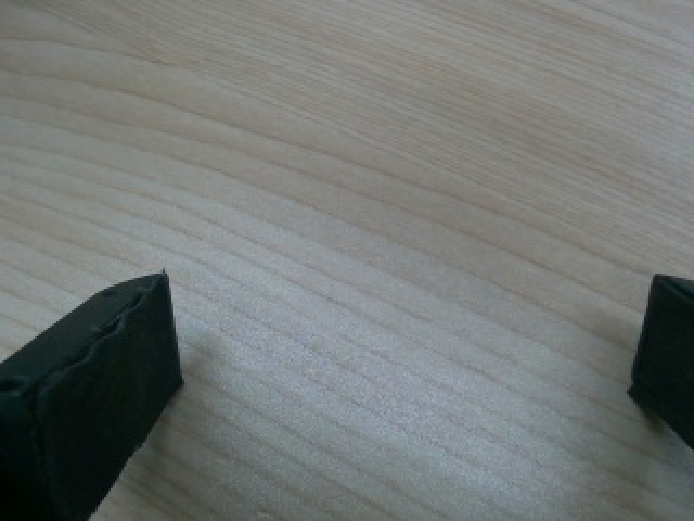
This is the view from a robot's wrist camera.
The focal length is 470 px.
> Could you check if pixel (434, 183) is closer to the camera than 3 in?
No.
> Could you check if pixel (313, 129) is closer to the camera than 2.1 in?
No.
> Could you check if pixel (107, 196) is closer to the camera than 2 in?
No.
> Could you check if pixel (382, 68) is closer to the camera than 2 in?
No.
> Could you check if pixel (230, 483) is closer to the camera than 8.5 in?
Yes.
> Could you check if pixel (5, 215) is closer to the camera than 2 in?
No.
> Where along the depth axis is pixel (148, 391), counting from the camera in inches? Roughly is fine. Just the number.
3
